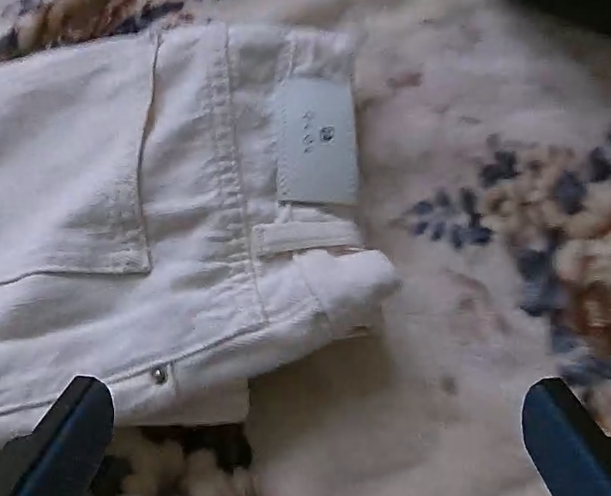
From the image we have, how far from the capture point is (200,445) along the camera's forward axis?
0.250 meters

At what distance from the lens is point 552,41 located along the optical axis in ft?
1.054

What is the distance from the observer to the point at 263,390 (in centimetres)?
25.9

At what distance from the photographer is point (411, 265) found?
0.932ft

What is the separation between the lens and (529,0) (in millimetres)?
316

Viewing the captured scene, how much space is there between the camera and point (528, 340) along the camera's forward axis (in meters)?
0.268

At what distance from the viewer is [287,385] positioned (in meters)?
0.260

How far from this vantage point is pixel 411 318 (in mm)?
274
